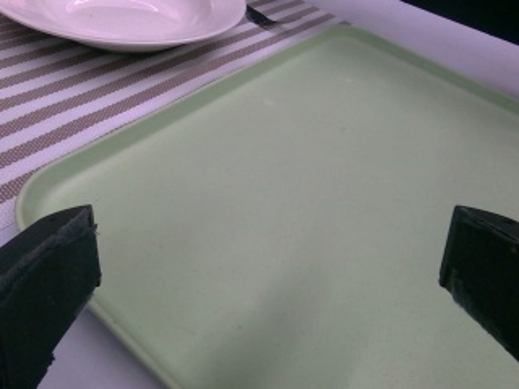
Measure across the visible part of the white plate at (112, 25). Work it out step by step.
Real span ≈ 14.5 cm
Edge pixels: (28, 25), (232, 25)
Apparent span = 232 - 28 = 204 px
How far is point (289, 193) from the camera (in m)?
0.21
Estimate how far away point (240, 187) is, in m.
0.21
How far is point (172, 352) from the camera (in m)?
0.14
